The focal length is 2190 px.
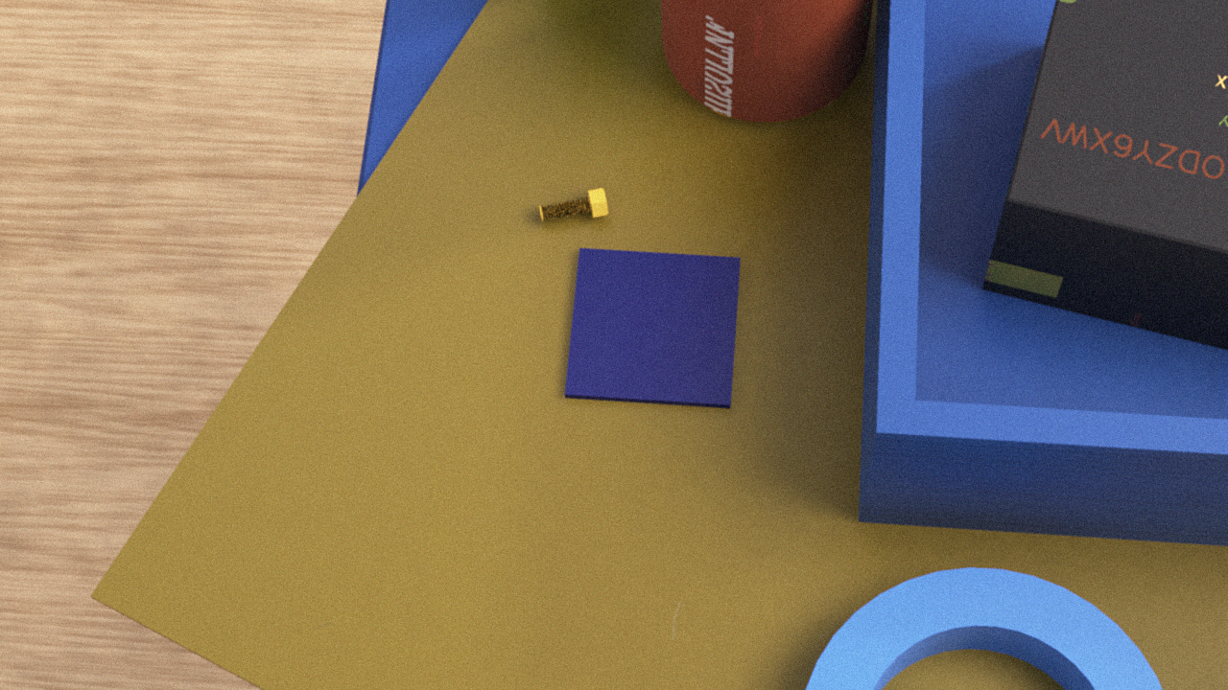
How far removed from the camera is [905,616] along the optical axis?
2.215ft

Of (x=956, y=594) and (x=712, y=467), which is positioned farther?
(x=712, y=467)

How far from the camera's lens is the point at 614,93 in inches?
30.98

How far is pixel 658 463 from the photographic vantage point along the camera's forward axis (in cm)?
72.5

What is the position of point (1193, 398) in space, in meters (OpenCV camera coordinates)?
(0.192, 0.018, 0.726)

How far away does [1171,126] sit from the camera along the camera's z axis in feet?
2.287

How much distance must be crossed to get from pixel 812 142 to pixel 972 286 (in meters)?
0.079

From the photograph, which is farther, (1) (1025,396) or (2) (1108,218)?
(1) (1025,396)

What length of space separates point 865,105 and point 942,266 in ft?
0.231

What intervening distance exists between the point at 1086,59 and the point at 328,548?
0.293 meters

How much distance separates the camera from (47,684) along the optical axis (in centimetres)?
133.5

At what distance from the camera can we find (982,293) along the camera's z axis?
74.5 centimetres

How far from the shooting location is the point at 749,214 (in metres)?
0.764

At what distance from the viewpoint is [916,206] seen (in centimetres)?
67.8

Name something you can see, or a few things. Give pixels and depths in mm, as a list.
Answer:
- bolt (580, 206): 761 mm

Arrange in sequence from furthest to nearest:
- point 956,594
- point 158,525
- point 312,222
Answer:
point 312,222, point 158,525, point 956,594

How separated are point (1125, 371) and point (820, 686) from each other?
15.8 cm

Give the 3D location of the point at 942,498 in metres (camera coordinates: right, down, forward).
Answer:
(0.104, 0.049, 0.690)
